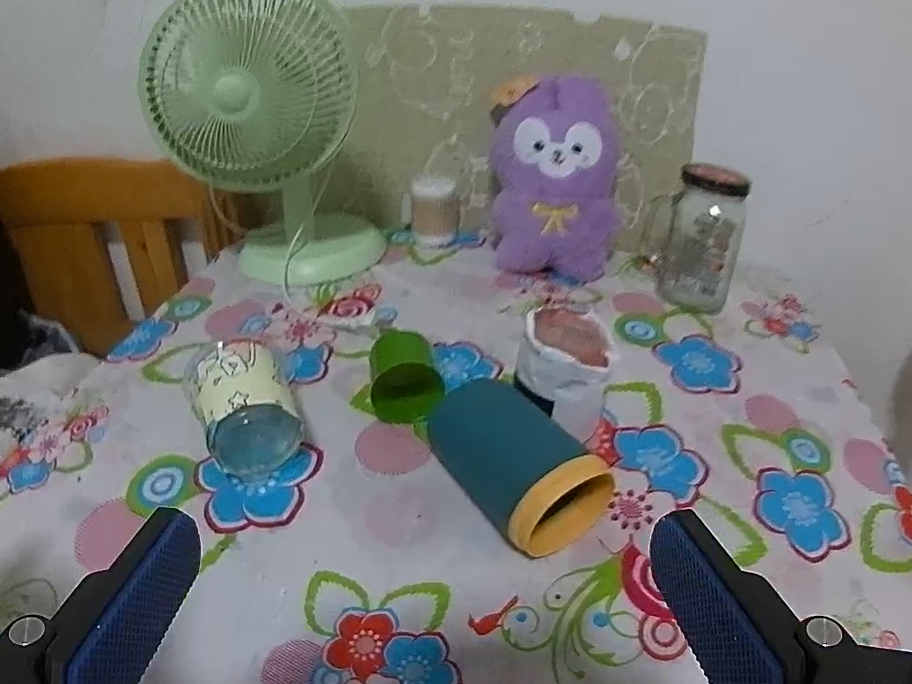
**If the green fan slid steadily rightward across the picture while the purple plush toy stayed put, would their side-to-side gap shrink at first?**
Yes

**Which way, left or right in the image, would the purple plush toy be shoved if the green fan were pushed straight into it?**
Right

